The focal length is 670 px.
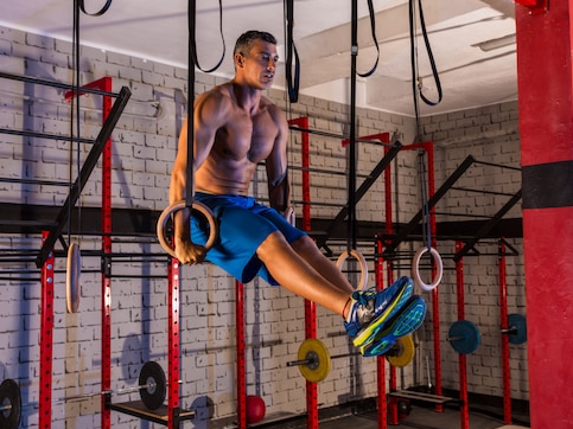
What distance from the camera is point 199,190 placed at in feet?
8.84

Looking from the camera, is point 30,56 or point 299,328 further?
point 299,328

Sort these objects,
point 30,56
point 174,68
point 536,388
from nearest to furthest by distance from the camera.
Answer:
point 536,388 < point 30,56 < point 174,68

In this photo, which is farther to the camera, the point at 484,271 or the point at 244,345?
the point at 484,271

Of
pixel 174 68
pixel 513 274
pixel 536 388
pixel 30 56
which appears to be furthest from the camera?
pixel 513 274

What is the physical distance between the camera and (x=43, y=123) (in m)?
4.89

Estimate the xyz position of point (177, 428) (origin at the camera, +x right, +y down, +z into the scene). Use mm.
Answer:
(-688, 1349, 4205)

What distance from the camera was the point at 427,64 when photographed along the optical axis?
20.0 ft

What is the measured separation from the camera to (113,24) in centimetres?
485

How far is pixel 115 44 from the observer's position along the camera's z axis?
5.27 m

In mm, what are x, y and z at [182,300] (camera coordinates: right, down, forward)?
(-877, 722, 5595)

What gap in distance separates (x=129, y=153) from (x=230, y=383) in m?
2.21

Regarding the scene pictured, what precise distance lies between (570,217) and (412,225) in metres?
2.80

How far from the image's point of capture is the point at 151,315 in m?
5.41

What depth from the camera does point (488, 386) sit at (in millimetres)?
7401

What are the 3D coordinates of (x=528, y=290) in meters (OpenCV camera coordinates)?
(1.19, 0.38, 3.30)

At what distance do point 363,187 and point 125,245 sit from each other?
2.01 meters

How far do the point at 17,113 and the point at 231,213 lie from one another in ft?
9.87

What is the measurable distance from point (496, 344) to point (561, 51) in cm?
476

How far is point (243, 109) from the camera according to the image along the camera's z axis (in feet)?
8.98

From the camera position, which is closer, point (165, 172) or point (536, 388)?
point (536, 388)

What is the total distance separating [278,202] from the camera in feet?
10.2

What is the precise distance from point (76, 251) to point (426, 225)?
148cm
